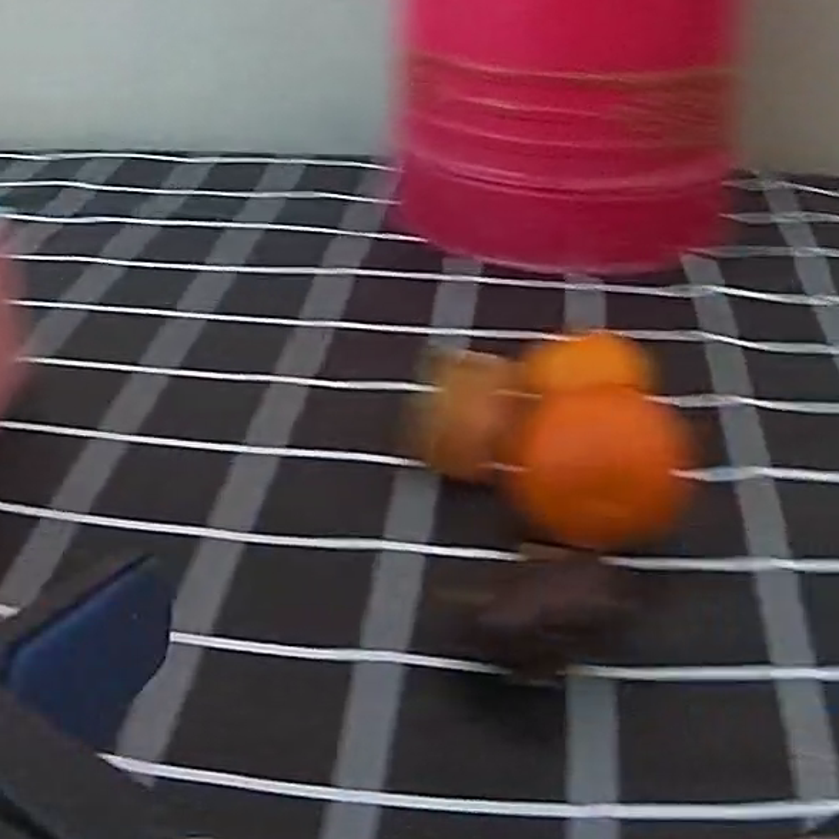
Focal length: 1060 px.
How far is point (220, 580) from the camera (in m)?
0.247
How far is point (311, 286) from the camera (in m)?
0.392
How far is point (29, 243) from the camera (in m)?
0.415
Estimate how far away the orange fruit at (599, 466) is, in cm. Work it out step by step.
Physical size: about 4.4 cm
Edges: (512, 449), (690, 484)
Size in the image = sqrt((690 - 512)^2 + (484 - 449)^2) = 181 px
Depth = focal length * physical size / size in the image = 1060 * 4.4 / 181 = 25.8 cm
